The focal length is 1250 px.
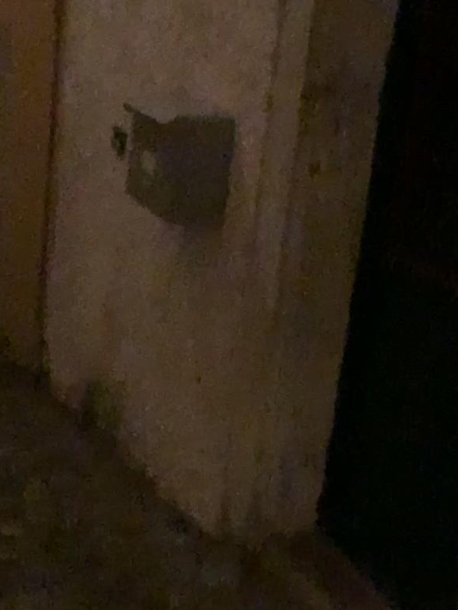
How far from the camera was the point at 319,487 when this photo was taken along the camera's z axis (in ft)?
11.1

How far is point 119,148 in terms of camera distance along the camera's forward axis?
3527mm

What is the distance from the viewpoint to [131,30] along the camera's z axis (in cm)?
414

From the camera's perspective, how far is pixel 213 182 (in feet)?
10.7

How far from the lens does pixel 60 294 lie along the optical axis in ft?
16.2

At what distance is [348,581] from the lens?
3.15 metres

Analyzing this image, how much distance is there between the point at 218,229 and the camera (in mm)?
3387

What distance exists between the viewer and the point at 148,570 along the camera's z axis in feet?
10.8
